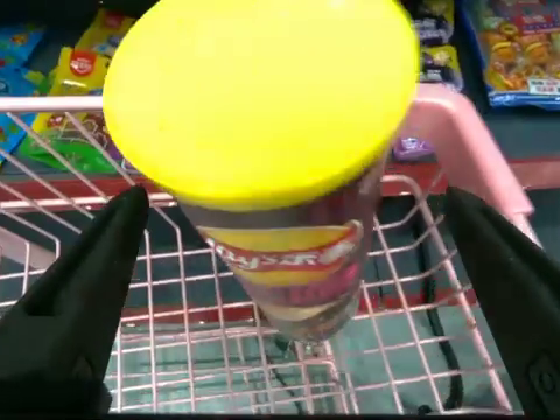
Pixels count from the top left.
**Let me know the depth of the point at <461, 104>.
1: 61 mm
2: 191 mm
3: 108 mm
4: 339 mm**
2

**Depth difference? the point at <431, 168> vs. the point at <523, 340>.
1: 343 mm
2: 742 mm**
1

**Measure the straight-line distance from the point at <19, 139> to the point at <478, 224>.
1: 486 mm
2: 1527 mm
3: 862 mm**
1

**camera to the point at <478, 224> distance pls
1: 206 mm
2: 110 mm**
2

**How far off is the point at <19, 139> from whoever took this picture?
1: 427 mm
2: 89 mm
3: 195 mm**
1

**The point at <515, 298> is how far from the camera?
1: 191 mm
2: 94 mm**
2

